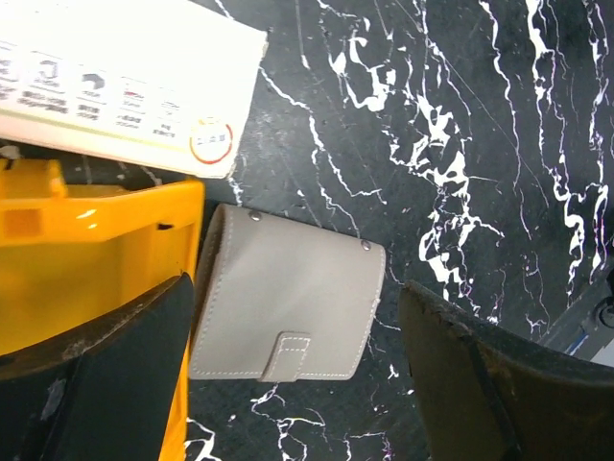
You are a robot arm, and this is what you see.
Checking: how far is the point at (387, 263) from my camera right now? roughly 265mm
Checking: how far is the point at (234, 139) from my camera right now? roughly 153mm
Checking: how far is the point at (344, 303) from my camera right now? roughly 226mm
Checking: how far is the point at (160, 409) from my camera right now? roughly 116mm
